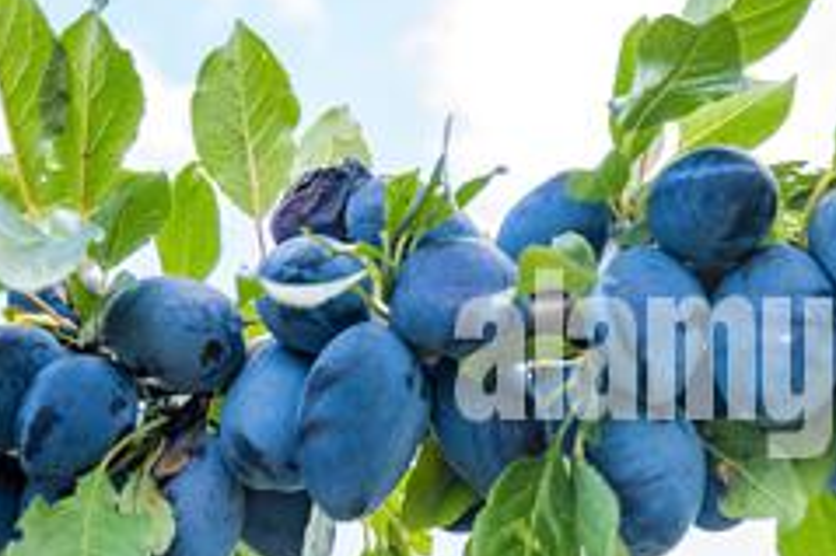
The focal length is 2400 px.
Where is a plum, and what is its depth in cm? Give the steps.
Pixel: (362, 421)
Edge pixels: (341, 519), (379, 323)
Span in pixels = sqrt((379 - 341)^2 + (519 - 323)^2) = 200 px
True span: about 3.8 cm
Distance = focal length * true span / span in pixels = 2400 * 3.8 / 200 = 45.6 cm
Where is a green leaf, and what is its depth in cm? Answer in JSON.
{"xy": [1, 43], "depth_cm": 51.8}
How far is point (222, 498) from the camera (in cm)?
48.9
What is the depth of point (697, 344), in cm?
46.0
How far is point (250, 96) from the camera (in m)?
0.54
